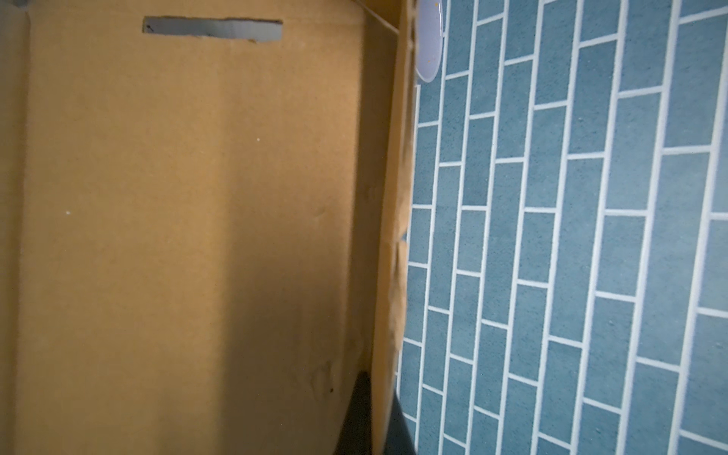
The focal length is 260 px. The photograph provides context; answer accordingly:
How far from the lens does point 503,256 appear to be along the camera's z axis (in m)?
0.365

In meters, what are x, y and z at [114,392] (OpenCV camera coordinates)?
(-0.096, 0.054, 0.096)

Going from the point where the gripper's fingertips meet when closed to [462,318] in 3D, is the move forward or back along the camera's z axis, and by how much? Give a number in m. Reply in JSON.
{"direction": "forward", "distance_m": 0.303}

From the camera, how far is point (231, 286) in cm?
9.6

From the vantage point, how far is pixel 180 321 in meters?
0.096

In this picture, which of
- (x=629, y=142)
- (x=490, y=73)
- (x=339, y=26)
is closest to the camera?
(x=339, y=26)

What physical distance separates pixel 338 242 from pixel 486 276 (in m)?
0.339

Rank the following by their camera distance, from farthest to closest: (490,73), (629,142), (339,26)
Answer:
(490,73)
(629,142)
(339,26)

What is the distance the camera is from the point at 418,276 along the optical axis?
43.5 cm

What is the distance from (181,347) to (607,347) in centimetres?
42.1

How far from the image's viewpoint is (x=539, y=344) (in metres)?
0.344

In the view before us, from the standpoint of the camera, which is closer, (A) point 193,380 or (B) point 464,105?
(A) point 193,380

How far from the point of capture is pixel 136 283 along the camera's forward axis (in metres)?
0.094

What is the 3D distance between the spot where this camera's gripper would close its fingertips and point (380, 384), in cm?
1.5

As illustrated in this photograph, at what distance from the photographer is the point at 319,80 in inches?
3.60

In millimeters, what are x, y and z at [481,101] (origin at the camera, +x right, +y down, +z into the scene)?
(163, -189, 377)

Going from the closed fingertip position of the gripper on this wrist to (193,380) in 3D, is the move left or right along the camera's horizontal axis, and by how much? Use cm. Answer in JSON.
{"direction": "left", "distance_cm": 6.7}

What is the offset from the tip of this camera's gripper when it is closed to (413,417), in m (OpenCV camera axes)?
(0.075, 0.240, 0.351)

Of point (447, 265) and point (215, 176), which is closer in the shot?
point (215, 176)

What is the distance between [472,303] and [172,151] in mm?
391

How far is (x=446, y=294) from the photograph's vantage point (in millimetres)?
410

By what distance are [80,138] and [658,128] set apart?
0.467 metres

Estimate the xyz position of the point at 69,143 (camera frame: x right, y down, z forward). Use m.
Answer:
(-0.108, -0.032, 0.092)

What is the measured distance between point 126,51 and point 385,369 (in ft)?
0.453

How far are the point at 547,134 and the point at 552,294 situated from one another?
7.71 inches

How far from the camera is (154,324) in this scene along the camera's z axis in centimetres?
9.5

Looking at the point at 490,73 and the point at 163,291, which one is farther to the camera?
the point at 490,73
